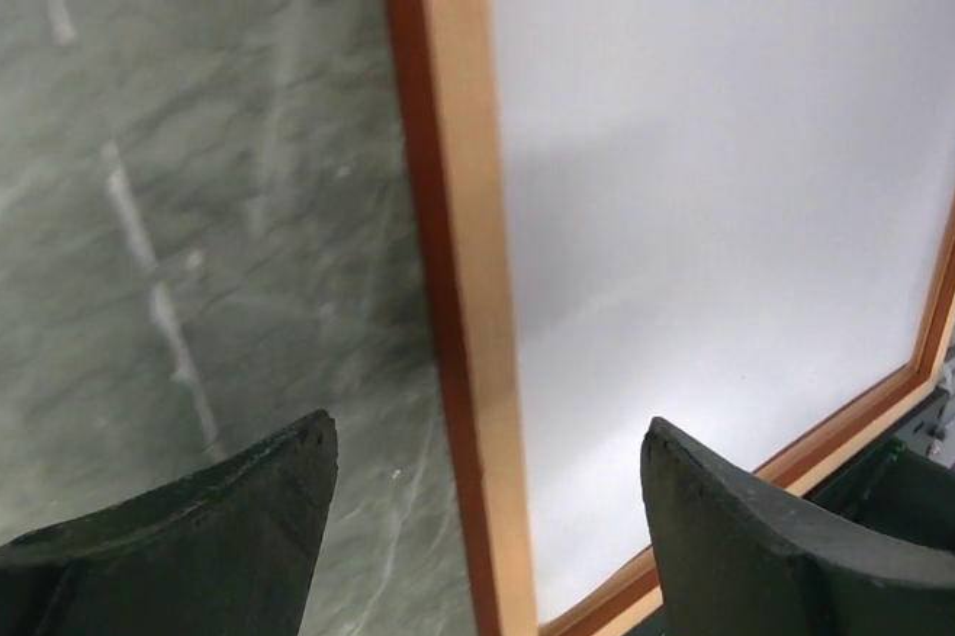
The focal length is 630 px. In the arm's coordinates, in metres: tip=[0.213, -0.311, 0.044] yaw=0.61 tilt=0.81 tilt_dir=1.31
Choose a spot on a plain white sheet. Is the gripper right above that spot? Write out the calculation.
Plain white sheet: pixel (729, 247)
Spot straight below the gripper: (417, 378)
Error right in the picture ≈ 0.134 m
Error up in the picture ≈ 0.019 m
Picture right, in the arm's axes = (cos(yaw), sin(yaw)) = (cos(0.61), sin(0.61)) = (0.820, 0.573)
Picture up, in the arm's axes = (-sin(yaw), cos(yaw)) = (-0.573, 0.820)
Move = error right × picture right + error up × picture up = 0.134 × (0.820, 0.573) + 0.019 × (-0.573, 0.820) = (0.099, 0.092) m
Target = tip + move = (0.213, -0.311) + (0.099, 0.092) = (0.312, -0.219) m
Length of the move = √(0.099² + 0.092²) = 0.135 m
Lined up (within 0.02 m)? 0.135 ≥ 0.02, so no
